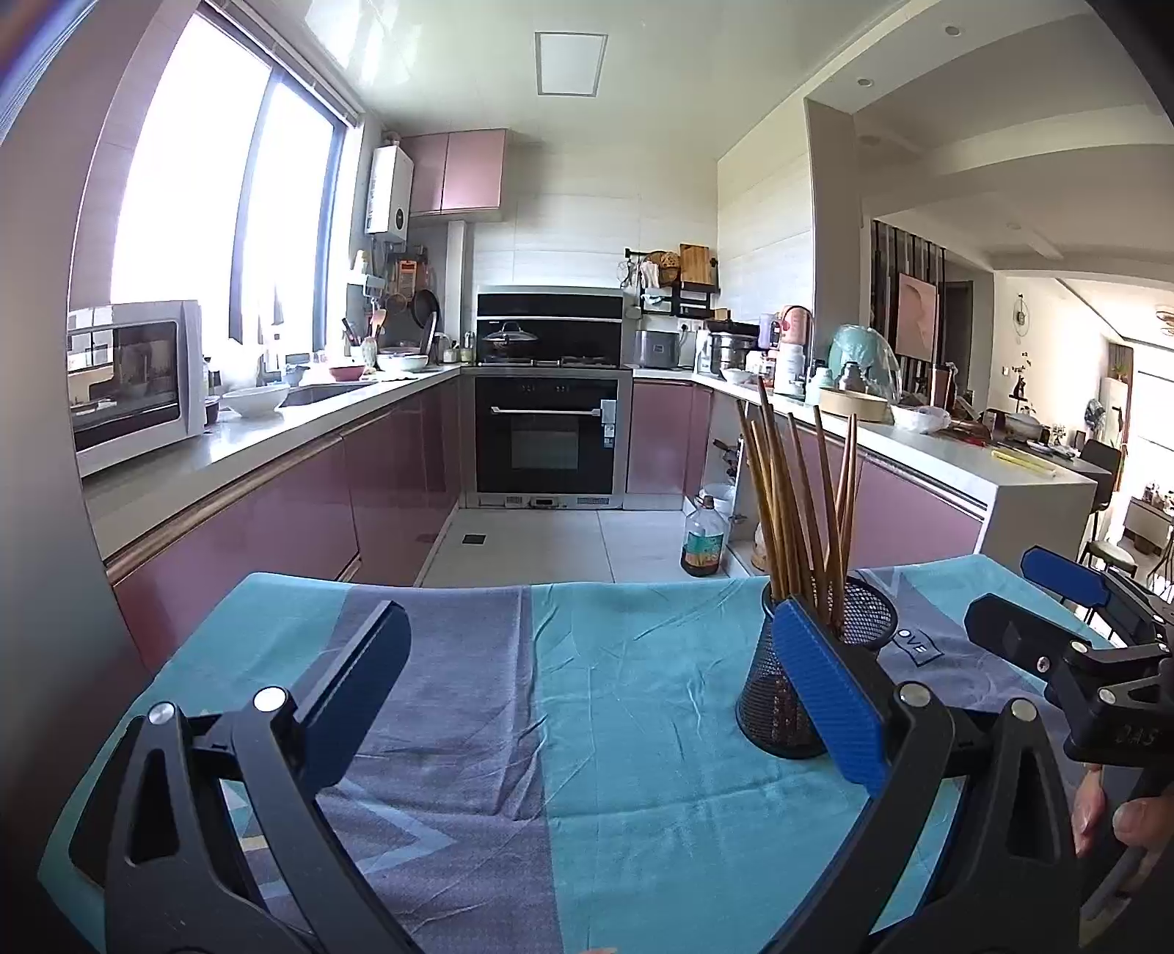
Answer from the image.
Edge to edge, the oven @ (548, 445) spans eighty centimetres.
